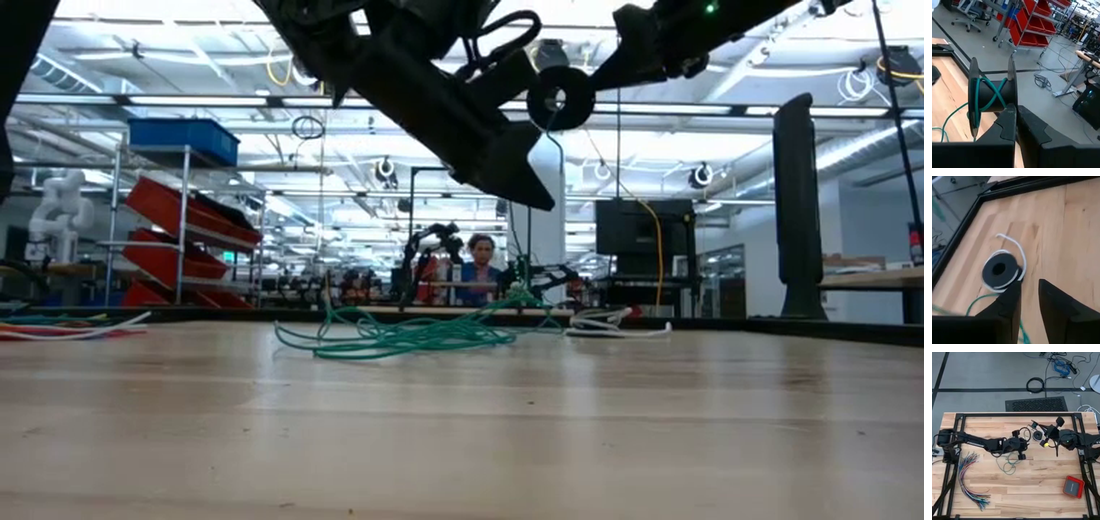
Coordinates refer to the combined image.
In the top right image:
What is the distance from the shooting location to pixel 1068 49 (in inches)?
213.78

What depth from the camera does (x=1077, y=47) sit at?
18.669ft

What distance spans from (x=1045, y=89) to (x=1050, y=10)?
166.2cm

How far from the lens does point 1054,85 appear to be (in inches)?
114.34

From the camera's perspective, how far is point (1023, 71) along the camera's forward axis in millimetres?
2801

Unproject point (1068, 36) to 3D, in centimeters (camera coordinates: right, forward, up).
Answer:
(191.7, 569.6, 174.8)

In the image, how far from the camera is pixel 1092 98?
2.245 m

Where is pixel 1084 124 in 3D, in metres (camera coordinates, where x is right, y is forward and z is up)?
(0.948, 2.189, -0.571)

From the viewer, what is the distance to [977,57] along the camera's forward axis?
2505 millimetres

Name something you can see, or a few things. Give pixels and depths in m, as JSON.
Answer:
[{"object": "black reel", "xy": [991, 95], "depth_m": 0.121}]

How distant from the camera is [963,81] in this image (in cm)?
56.0

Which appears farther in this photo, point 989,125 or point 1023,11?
point 1023,11

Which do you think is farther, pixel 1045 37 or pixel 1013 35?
pixel 1045 37

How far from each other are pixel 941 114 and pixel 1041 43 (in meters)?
3.426

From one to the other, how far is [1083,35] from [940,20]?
4.637m

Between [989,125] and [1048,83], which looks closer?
[989,125]

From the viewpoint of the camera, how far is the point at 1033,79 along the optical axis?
2.702 m

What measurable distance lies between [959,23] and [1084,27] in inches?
163.27
